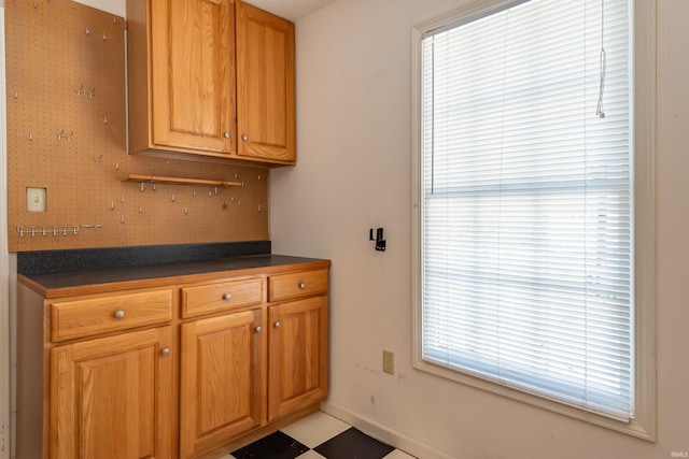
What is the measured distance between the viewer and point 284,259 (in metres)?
2.38

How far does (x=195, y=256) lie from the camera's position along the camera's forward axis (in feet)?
7.79

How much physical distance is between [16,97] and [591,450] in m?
2.70

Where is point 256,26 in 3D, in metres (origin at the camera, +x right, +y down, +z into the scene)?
(-0.49, -1.14, 2.29)

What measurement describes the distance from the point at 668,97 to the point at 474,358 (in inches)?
45.5

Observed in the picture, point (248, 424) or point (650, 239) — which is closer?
point (650, 239)

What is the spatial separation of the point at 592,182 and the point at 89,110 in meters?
2.23

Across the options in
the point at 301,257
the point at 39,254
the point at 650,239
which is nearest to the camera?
the point at 650,239

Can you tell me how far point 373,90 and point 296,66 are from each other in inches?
26.9

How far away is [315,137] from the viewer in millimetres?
2396

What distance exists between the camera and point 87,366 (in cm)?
149

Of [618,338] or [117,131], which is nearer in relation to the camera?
[618,338]

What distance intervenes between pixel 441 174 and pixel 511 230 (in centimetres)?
40

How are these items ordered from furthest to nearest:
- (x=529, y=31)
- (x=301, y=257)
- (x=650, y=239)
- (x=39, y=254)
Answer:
(x=301, y=257) → (x=39, y=254) → (x=529, y=31) → (x=650, y=239)

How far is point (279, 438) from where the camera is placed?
81.5 inches

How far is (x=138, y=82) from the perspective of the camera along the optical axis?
78.8 inches

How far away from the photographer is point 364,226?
84.6 inches

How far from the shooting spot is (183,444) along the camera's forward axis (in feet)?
5.67

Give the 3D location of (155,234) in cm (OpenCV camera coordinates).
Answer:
(-104, 3, 223)

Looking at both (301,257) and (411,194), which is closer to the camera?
(411,194)

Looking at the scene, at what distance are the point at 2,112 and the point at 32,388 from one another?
3.85 feet

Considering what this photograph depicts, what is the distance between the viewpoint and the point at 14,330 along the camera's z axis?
182 cm

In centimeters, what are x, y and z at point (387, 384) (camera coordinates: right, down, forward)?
(21, 78, 206)
